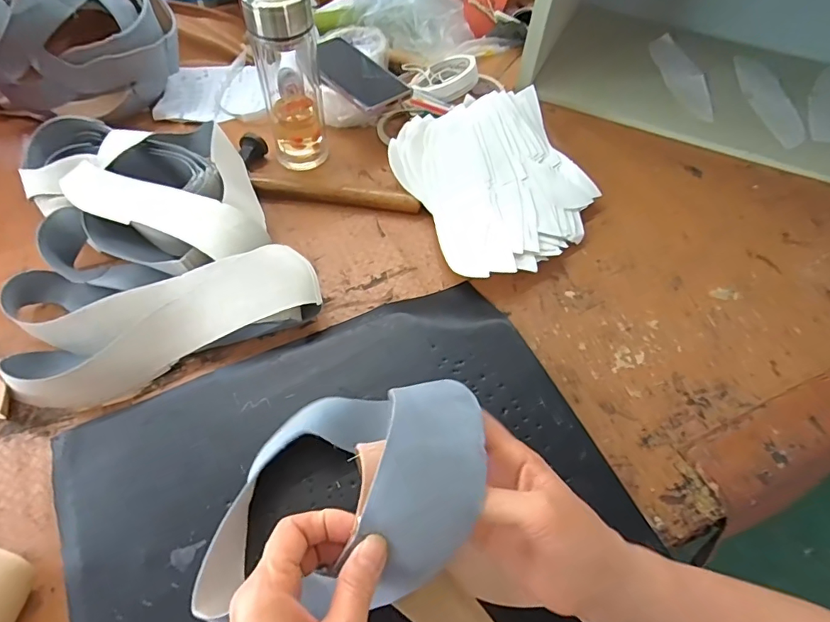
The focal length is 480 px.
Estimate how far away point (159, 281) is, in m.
0.48
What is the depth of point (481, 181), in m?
0.57
